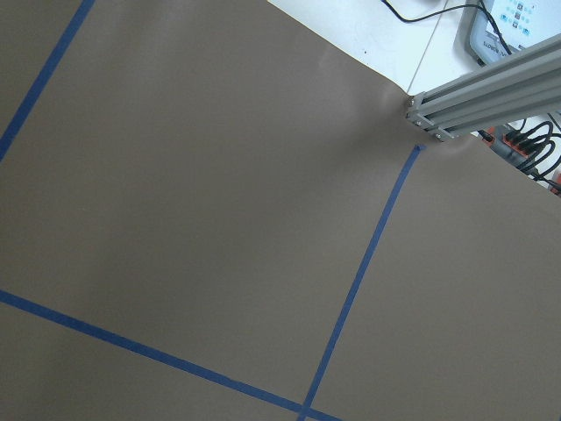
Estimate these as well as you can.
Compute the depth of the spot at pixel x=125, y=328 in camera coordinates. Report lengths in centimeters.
about 41.3 cm
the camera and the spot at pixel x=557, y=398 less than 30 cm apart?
no
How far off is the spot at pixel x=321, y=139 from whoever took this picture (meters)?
about 0.480 m
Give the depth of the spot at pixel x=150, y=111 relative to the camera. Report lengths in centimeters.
about 42.2 cm
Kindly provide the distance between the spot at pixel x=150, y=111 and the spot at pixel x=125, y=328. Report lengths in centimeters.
about 22.3 cm
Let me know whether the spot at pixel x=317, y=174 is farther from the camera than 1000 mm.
no
